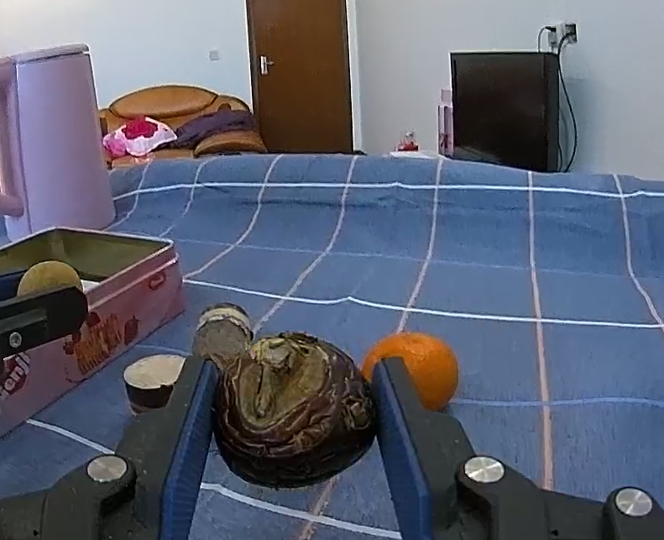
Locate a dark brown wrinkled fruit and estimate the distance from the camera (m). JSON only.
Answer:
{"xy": [293, 414], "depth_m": 0.104}

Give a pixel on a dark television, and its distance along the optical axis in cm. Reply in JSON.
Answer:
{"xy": [505, 113], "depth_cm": 178.4}

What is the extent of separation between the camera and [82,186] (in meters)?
0.521

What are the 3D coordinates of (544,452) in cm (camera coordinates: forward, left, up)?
(20.7, -9.6, -8.2)

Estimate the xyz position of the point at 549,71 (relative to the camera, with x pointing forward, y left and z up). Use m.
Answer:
(1.469, -0.712, 0.620)

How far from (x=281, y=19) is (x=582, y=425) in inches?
177.84

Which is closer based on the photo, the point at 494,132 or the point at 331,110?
the point at 494,132

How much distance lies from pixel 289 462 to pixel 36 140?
50.6 cm

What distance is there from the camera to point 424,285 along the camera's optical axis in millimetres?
380

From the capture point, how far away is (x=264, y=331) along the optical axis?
1.069 feet

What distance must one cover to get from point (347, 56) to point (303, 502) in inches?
181.23

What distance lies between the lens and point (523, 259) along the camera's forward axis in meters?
0.417

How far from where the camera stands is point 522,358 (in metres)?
0.282

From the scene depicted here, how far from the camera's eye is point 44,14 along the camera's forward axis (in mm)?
3583

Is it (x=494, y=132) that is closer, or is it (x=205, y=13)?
(x=494, y=132)

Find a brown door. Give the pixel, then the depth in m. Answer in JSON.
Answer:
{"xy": [296, 44], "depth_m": 4.206}

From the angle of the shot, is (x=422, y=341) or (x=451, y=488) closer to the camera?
(x=451, y=488)

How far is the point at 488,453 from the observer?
0.213 metres

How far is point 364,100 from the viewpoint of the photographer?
4.305m

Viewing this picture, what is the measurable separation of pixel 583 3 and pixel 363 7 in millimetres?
2914
